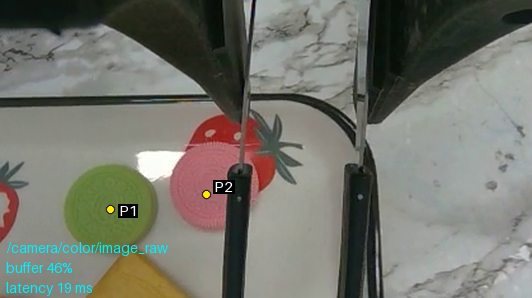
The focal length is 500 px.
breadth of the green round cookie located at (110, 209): 1.8 inches
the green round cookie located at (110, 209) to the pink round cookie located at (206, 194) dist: 1.9 inches
